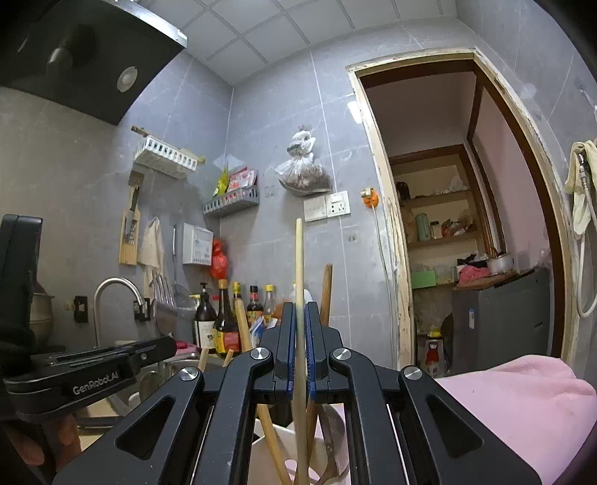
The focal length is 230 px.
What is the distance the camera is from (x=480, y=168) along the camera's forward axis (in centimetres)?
138.9

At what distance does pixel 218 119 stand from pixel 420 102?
62.60 inches

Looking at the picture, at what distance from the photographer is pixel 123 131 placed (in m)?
0.619

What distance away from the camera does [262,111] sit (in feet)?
3.517

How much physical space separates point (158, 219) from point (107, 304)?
372 millimetres

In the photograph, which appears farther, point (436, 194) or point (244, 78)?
point (436, 194)

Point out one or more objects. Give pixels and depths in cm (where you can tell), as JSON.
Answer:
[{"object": "open doorway", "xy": [467, 208], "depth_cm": 165.9}, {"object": "pale round holder", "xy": [260, 463]}, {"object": "pink cloth", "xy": [521, 406]}]

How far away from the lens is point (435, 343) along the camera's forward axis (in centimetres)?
132.3

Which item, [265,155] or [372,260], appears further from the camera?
[265,155]

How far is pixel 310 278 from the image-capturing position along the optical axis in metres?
0.813

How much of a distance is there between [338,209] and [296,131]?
0.443 metres

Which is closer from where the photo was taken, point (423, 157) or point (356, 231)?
point (356, 231)

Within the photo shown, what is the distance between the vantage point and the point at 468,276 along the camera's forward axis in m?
1.353

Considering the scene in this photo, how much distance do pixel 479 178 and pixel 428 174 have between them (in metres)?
0.536

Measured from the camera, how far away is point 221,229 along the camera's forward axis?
1.072 m

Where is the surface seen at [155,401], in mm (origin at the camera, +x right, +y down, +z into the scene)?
(-44, 48, 50)

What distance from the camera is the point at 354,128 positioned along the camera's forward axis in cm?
81.3

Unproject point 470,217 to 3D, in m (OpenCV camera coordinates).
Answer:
(1.577, -0.287, 1.623)
